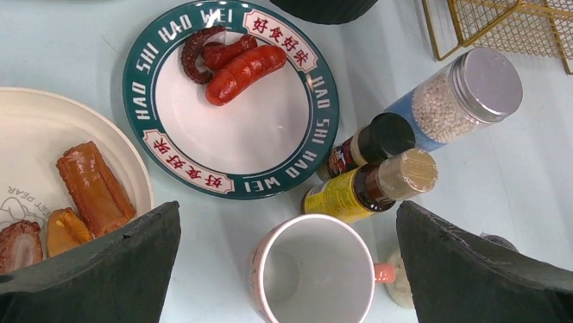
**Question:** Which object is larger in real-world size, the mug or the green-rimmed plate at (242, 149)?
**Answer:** green-rimmed plate

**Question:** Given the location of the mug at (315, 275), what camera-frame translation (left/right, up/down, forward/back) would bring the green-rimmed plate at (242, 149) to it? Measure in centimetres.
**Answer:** 6.5 right; 10.4 down; 4.3 back

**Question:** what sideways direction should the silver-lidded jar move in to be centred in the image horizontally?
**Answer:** left

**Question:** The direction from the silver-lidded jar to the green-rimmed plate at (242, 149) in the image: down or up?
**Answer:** down

